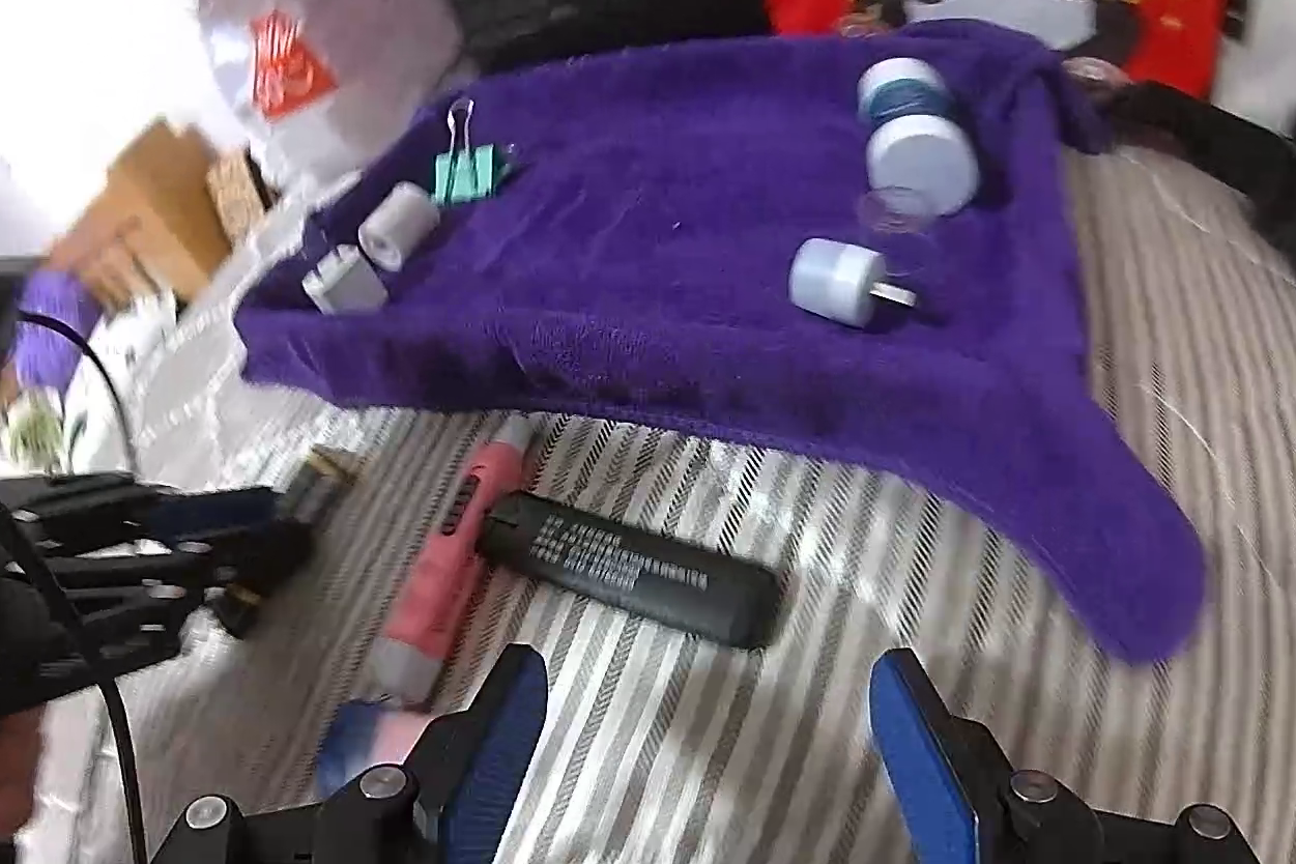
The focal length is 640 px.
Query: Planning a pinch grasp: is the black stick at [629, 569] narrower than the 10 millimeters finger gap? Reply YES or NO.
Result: NO
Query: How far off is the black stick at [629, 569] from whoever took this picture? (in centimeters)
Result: It's roughly 15.0 centimeters from the lens.
